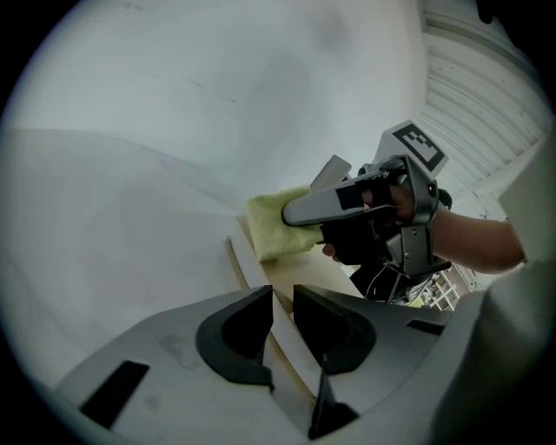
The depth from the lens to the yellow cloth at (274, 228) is 137 millimetres.
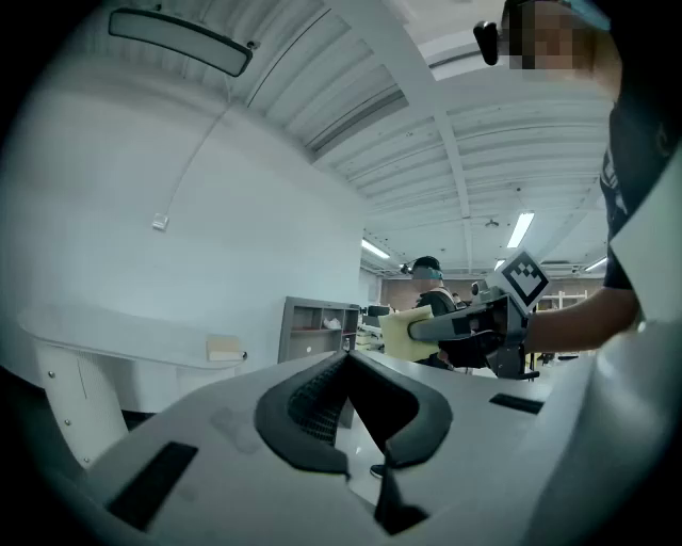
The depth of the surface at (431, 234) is 3019 millimetres.
